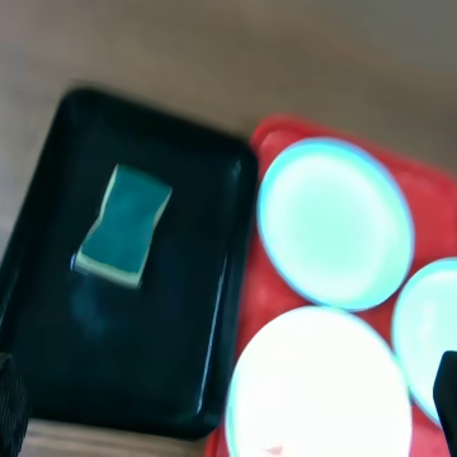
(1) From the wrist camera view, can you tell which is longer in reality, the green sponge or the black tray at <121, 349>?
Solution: the black tray
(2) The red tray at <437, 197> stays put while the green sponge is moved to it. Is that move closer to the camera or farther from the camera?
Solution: farther
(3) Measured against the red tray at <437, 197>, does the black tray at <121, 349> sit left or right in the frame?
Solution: left
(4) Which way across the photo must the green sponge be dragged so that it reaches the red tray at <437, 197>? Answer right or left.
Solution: right
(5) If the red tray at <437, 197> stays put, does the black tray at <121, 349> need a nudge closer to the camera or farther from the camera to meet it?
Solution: farther
